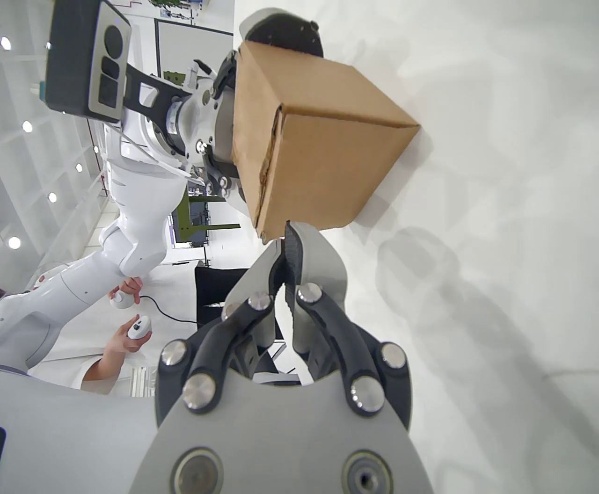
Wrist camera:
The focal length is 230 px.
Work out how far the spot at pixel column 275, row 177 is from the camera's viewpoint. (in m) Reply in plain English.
Its depth is about 0.112 m.

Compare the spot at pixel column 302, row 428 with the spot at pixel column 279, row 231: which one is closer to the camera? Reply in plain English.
I'd say the spot at pixel column 302, row 428.

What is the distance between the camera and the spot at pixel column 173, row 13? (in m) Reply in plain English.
3.693 m, roughly.

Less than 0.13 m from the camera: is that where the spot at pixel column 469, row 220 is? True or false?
True.

